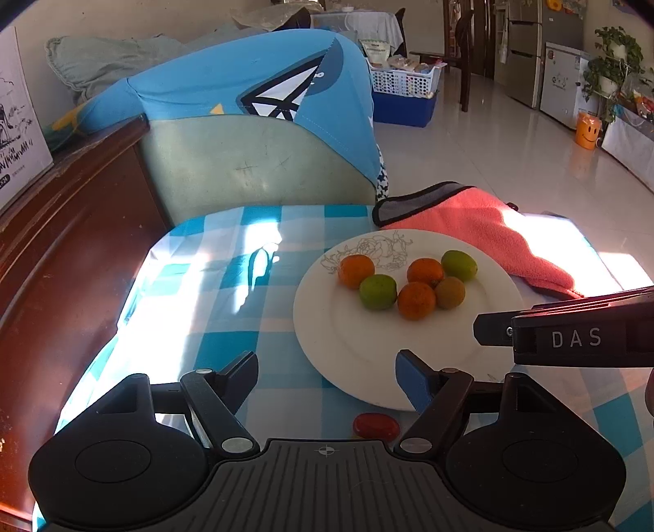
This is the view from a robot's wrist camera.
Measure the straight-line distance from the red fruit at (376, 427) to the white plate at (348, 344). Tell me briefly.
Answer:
Somewhere around 0.075 meters.
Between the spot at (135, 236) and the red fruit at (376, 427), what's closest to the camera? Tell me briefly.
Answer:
The red fruit at (376, 427), it seems.
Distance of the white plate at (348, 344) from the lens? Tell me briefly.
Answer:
0.240 meters from the camera.
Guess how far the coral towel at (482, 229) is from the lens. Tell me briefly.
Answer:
Its depth is about 0.309 meters.
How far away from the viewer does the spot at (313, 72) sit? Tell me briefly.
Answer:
Its depth is about 0.284 meters.
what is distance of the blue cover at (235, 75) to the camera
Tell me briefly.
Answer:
It's about 0.284 meters away.
